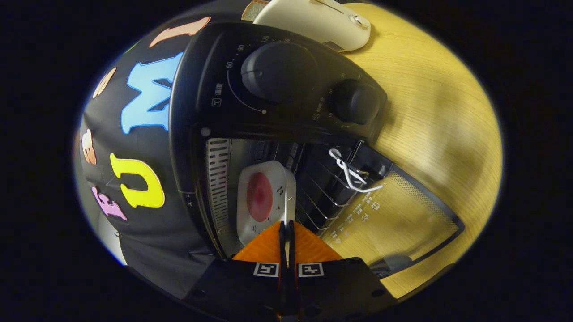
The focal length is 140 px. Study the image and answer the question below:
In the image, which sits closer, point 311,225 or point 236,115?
point 236,115

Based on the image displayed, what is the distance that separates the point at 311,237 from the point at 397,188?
0.109m

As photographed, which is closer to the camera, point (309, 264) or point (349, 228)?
point (309, 264)

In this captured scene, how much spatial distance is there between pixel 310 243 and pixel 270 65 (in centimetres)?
13.9

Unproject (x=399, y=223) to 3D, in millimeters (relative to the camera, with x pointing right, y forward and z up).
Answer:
(123, 113, -79)

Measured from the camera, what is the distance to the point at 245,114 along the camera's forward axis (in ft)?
0.229

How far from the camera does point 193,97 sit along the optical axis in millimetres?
51

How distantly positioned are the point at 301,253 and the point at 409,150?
0.155 metres

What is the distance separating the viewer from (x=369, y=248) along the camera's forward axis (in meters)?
0.135

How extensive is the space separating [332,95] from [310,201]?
179 mm

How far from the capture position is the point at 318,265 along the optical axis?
0.062 metres

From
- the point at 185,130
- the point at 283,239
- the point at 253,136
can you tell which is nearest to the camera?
the point at 185,130

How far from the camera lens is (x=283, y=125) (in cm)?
8.4

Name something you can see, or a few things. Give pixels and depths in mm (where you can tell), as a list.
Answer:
- white tray [251, 223]
- cream-coloured appliance [318, 20]
- white cord [349, 172]
- door handle [395, 262]
- black toaster oven [211, 90]: 53 mm
- wire rack [320, 192]

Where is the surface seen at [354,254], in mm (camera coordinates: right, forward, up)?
(93, 152, -152)

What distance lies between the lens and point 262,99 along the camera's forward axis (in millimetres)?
68

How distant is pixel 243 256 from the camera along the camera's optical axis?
77 millimetres

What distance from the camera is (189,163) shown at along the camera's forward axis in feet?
0.227
